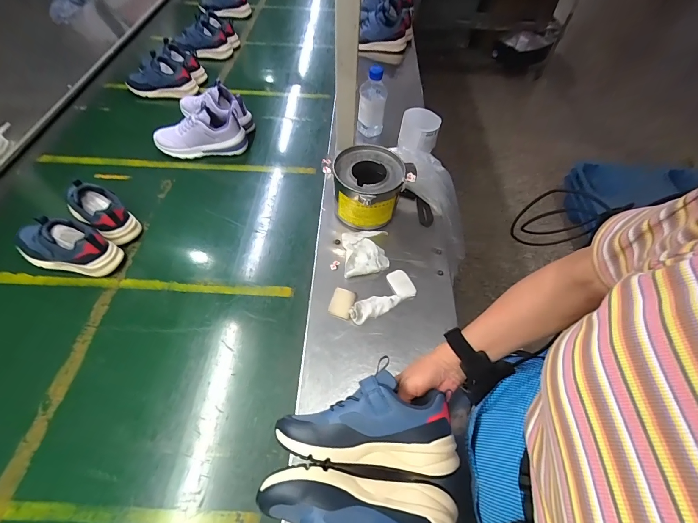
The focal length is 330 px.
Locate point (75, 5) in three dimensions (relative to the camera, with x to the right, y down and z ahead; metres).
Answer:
(-1.205, -1.127, 1.444)

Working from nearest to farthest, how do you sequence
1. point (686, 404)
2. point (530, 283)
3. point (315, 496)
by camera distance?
1. point (686, 404)
2. point (315, 496)
3. point (530, 283)

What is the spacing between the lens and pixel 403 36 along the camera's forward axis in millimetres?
1133

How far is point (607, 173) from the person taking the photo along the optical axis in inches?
60.36

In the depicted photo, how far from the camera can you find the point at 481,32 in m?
2.269

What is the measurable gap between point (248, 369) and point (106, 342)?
254 mm

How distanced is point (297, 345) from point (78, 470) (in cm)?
34.1

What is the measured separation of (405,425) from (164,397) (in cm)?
38.6

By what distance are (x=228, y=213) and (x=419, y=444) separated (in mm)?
585

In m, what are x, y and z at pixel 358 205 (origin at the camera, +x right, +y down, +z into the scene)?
(0.018, -0.108, 0.629)

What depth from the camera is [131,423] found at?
49.4cm

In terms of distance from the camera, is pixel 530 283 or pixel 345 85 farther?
pixel 345 85

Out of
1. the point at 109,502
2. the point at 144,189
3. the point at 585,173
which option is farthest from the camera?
the point at 585,173

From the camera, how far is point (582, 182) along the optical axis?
1533 mm

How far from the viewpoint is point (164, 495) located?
1.463 feet

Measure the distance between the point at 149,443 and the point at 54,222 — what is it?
0.419m

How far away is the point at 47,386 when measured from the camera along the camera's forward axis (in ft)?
1.700

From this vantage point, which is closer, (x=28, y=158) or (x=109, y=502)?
(x=109, y=502)

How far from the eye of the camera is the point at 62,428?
48.7cm

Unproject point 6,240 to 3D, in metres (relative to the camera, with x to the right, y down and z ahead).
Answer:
(-0.763, -0.048, 0.731)

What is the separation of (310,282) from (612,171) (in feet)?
5.411

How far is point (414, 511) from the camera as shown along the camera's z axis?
33.2cm

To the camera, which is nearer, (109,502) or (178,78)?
(109,502)
